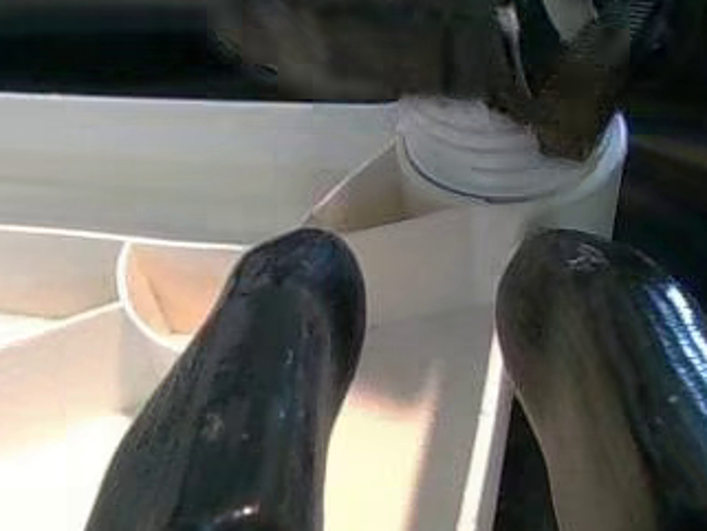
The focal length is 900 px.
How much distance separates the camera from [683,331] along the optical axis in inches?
2.90

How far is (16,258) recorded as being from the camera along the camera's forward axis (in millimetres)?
215

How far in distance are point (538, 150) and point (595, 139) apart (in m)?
0.03

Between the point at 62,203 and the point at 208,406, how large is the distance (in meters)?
0.20

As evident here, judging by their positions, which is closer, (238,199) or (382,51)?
(382,51)

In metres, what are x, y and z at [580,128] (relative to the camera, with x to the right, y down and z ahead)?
(0.040, -0.024, 0.156)

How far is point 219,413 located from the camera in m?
0.07

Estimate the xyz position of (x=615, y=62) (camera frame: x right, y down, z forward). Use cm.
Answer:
(4.5, -3.5, 15.0)

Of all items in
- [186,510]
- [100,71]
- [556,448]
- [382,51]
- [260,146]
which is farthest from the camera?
[100,71]

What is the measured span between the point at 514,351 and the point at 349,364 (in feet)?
0.06

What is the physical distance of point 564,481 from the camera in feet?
0.27

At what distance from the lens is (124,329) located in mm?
194

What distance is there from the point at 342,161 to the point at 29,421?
93mm

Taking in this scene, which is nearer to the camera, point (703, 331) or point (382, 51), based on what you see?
point (703, 331)

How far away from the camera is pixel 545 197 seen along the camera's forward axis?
0.19 m

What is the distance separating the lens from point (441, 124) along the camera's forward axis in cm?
18.7

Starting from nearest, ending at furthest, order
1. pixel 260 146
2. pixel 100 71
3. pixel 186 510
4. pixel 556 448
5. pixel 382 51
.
pixel 186 510
pixel 556 448
pixel 382 51
pixel 260 146
pixel 100 71

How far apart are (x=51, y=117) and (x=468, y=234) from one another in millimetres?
119

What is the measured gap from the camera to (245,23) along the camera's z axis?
0.17m

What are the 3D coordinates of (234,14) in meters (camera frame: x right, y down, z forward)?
(-0.024, -0.050, 0.175)

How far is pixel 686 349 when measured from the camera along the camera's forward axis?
0.235ft

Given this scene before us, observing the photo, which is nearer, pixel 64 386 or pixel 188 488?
pixel 188 488

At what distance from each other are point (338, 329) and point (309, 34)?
94 mm
